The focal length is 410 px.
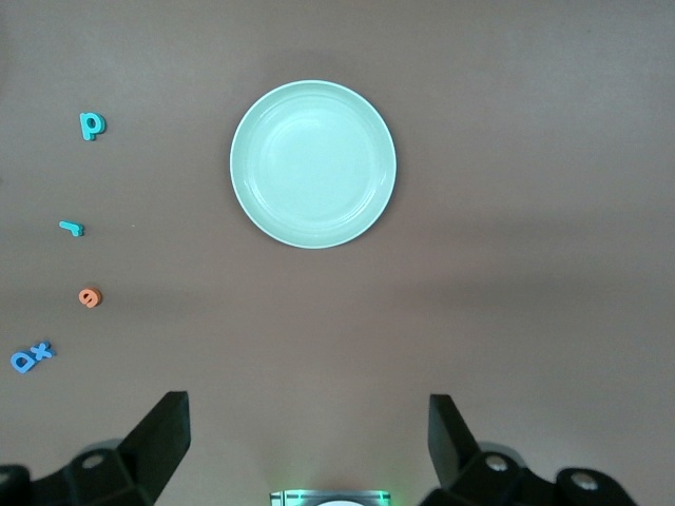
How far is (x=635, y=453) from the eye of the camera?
63.6cm

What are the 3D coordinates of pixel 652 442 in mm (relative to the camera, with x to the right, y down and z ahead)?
(485, 292, 629)

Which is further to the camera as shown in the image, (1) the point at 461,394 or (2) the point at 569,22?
(1) the point at 461,394

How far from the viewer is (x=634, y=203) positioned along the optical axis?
524 mm

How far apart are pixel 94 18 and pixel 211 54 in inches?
5.40

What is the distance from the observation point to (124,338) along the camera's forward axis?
0.583m

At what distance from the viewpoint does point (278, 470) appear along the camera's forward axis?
2.132ft

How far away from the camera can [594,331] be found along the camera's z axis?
57.6 centimetres

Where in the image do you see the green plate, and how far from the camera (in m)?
[313,163], 0.507 m

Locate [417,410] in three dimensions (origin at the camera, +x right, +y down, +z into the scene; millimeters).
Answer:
(116, 236, 615)

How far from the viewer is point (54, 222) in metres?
0.533

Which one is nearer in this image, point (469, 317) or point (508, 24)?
point (508, 24)

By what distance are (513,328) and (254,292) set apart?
0.366 meters

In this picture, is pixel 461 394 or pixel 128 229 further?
pixel 461 394

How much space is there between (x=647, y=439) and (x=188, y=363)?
0.711 m

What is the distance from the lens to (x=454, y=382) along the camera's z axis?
600 mm

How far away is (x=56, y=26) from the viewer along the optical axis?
46.7 centimetres

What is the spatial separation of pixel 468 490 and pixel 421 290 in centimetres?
47.2
